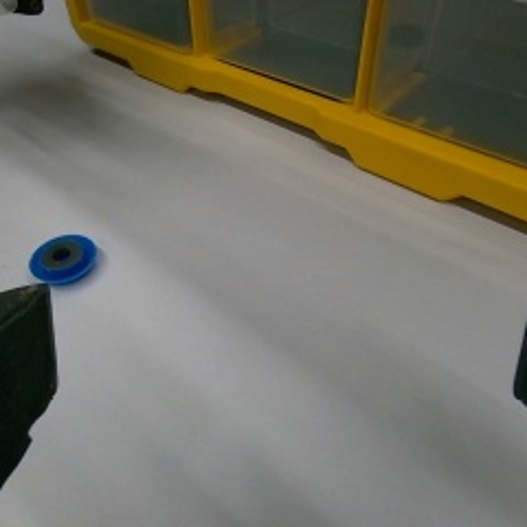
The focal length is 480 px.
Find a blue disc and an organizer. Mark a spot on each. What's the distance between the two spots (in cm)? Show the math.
Blue disc: at (64, 258), depth ≈ 21.8 cm
Organizer: at (512, 104), depth ≈ 20.3 cm
Gap in the image plane ≈ 20.7 cm
Depth gap = 21.8 − 20.3 = 1.5 cm
Straight-line distance = √(gap in the image plane² + depth gap²) = √(20.7² + 1.5²) = 20.8 cm
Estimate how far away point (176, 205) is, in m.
0.244
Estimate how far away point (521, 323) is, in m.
0.182
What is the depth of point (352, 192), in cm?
24.4
